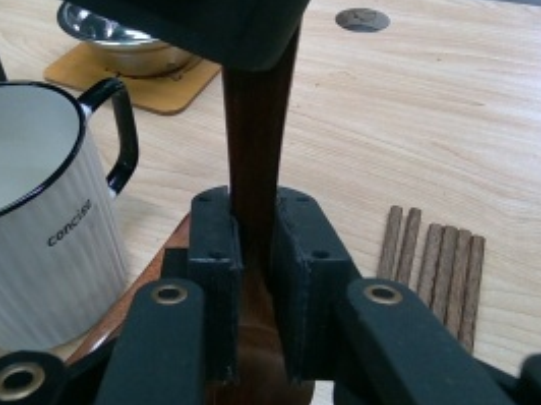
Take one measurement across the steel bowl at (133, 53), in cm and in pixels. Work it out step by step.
Physical size ≈ 9.4 cm
Edges: (60, 24), (175, 70)
Size in pixels = √((175 - 60)² + (70 - 24)²) = 124 px
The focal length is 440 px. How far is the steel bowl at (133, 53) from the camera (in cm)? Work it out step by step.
Distance from the camera = focal length · physical size / size in pixels = 440 · 9.4 / 124 = 33.4 cm
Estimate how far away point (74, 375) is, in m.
0.06
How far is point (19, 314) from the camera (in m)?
0.18
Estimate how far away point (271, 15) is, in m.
0.06
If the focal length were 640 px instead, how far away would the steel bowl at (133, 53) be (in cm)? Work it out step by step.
Distance from the camera = focal length · physical size / size in pixels = 640 · 9.4 / 124 = 48.5 cm
